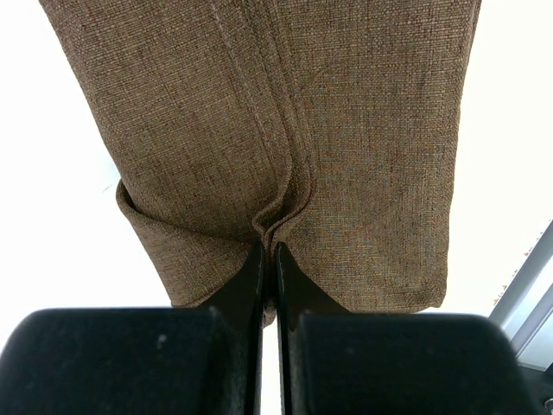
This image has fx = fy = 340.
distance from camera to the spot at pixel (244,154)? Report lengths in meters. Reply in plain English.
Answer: The distance between the lens and the spot at pixel (244,154) is 0.138 m.
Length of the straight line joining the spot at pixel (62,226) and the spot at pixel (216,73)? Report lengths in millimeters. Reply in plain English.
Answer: A straight line from the spot at pixel (62,226) to the spot at pixel (216,73) would be 129 mm long.
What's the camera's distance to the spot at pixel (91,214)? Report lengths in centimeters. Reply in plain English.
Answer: From the viewpoint of this photo, the spot at pixel (91,214) is 18.3 cm away.
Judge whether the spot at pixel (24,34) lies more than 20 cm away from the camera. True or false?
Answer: False.
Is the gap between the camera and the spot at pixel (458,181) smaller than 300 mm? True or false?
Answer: True.
